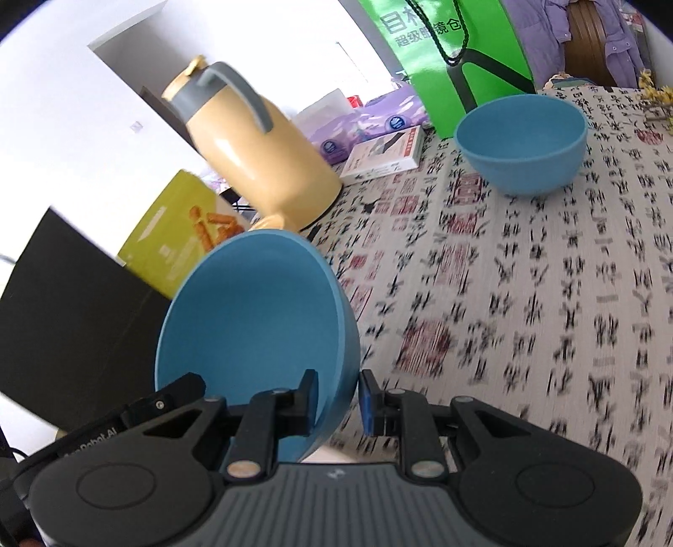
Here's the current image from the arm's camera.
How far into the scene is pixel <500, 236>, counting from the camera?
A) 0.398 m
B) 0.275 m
B) 0.275 m
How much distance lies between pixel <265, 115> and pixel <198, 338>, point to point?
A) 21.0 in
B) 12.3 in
B) 12.3 in
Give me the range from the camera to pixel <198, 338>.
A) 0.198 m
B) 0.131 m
A) 0.198 m
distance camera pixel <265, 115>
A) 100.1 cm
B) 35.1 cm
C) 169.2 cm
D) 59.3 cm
B) 35.1 cm
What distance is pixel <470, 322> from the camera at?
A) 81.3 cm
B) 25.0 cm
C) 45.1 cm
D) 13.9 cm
B) 25.0 cm
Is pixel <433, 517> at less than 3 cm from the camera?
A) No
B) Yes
A) No
